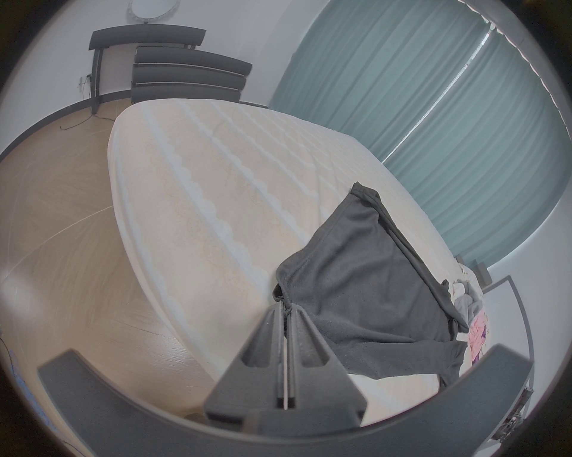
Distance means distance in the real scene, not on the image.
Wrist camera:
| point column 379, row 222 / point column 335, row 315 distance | 22.8 centimeters |
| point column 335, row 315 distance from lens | 12.9 centimeters |
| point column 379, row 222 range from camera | 28.2 centimeters |
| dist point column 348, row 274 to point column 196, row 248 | 15.9 centimeters |
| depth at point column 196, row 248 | 12.1 centimeters |
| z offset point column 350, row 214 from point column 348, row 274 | 8.0 centimeters |
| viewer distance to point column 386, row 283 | 19.5 centimeters |
